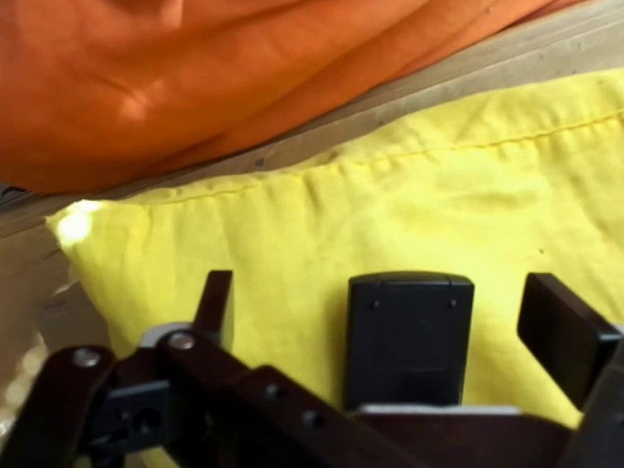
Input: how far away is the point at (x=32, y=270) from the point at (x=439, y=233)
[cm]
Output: Around 24.1cm.
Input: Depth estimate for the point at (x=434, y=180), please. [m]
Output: Around 0.266m.
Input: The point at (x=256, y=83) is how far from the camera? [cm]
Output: Around 23.9cm.
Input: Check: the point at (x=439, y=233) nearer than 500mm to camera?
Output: Yes.
